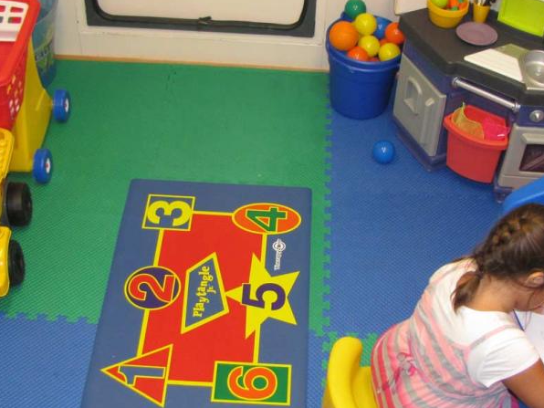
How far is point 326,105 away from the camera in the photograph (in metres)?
3.94

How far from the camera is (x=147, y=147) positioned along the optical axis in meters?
3.62

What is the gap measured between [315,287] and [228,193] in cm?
65

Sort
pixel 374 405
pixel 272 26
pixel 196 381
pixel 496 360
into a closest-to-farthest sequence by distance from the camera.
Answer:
pixel 496 360 < pixel 374 405 < pixel 196 381 < pixel 272 26

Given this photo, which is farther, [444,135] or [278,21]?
[278,21]

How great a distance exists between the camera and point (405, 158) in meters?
3.61

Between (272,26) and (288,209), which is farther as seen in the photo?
(272,26)

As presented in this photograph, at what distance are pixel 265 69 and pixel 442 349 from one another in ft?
8.87

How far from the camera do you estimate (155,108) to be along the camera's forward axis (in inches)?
152

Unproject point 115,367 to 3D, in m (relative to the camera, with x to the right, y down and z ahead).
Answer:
(-0.54, 0.57, 2.70)

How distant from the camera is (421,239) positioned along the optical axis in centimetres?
319

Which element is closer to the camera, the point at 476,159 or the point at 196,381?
the point at 196,381

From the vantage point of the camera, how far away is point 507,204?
2.31m

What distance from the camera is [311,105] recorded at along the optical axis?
3.93 m

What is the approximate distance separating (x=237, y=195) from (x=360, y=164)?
2.02 feet

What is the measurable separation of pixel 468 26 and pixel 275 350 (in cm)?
162

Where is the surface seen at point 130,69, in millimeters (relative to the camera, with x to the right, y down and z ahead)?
(-748, -711, 4113)

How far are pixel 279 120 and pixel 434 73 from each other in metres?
0.90

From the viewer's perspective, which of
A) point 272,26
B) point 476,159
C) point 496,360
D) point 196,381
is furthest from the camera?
point 272,26

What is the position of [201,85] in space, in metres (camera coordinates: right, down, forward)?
(-0.37, -0.62, 4.03)

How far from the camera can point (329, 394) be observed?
1.98m

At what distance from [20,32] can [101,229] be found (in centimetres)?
84

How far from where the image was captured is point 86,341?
279cm
